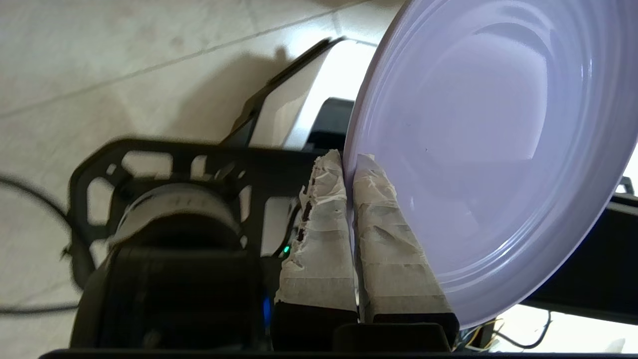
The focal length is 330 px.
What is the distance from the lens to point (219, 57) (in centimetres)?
66.4

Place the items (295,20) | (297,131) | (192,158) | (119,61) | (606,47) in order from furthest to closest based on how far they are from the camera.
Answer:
(295,20)
(119,61)
(297,131)
(192,158)
(606,47)

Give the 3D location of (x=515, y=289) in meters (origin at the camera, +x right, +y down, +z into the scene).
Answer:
(0.125, 0.067, 0.205)

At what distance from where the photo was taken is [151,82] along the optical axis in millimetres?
630

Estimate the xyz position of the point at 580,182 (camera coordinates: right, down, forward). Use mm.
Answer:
(162, -1, 199)

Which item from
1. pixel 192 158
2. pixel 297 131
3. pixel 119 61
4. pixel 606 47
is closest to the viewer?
pixel 606 47

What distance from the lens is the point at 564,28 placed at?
0.16 m

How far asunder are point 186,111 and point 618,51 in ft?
2.18

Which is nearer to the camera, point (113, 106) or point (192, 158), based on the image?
point (192, 158)

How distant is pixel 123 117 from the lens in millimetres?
630

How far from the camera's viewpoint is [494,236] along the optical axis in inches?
8.18

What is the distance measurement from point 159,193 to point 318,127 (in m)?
0.33

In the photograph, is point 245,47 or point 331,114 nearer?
point 331,114

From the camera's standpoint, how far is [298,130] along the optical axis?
52.2 centimetres

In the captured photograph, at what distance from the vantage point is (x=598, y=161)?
194 mm

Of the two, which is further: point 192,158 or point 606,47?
point 192,158

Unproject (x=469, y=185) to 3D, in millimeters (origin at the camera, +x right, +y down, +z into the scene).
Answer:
(89, 1, 192)

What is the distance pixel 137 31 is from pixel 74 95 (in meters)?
0.16

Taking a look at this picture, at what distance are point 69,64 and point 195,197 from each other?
1.759 ft

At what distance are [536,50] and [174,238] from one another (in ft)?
0.74

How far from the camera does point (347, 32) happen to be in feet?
2.47

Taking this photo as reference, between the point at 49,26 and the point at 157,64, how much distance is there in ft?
0.55

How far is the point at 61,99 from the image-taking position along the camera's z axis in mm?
583
